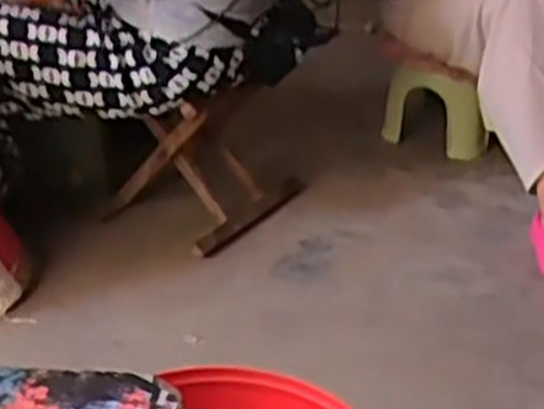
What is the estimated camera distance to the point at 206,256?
1.532 meters

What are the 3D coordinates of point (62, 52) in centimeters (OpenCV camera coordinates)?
(-30.3, -21.9, 135.0)

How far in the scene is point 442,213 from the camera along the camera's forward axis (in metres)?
1.599

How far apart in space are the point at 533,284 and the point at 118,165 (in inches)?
28.06

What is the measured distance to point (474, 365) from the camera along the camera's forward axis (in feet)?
4.194

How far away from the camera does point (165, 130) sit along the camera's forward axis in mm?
1493

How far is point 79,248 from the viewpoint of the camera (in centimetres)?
147.8

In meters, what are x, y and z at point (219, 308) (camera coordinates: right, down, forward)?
(-0.081, 0.162, 1.417)

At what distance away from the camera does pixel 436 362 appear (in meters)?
1.287

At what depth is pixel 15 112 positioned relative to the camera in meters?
1.439

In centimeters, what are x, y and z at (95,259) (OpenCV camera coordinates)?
(-28.4, 9.0, 148.4)

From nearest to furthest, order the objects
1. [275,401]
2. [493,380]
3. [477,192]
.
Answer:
1. [275,401]
2. [493,380]
3. [477,192]

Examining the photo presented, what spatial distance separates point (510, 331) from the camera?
1345 millimetres

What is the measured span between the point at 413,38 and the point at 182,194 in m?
0.488

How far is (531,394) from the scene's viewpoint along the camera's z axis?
123.3 cm

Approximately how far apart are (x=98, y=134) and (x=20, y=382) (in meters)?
0.957

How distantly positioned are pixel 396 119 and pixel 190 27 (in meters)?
0.591

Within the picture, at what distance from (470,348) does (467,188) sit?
46.2 centimetres

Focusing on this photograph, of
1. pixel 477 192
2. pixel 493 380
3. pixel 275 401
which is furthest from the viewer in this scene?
pixel 477 192

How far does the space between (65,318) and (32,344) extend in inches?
2.38

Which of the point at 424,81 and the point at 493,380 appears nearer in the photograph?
the point at 493,380
